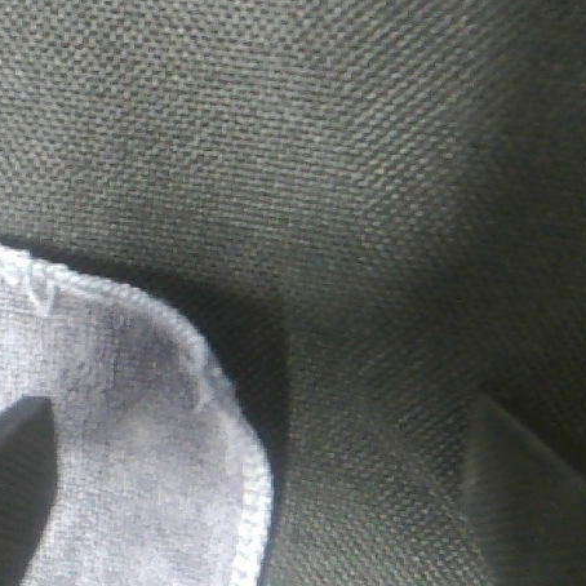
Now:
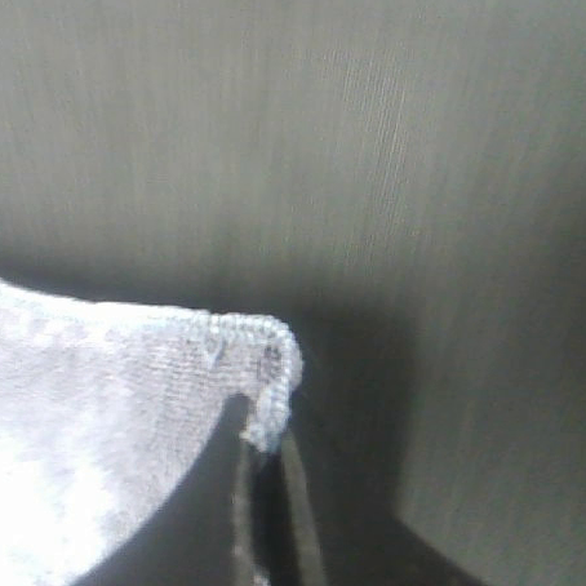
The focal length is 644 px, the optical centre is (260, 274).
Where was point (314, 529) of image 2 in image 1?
on the gripper
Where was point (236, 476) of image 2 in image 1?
on the gripper
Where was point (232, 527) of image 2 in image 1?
on the gripper
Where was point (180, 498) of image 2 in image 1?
on the gripper
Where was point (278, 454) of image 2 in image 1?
on the gripper
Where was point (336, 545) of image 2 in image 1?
on the gripper
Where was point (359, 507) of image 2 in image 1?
on the gripper
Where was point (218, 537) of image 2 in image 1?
on the gripper
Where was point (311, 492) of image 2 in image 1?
on the gripper
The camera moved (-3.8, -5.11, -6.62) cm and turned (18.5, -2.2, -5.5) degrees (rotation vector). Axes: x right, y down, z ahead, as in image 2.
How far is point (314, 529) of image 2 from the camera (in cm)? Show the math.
Same point in image 1: it moves with the camera, so can't triangulate
Depth ≈ 7.5 cm
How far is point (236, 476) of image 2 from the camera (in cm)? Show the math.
Same point in image 1: it moves with the camera, so can't triangulate
Depth ≈ 8.7 cm
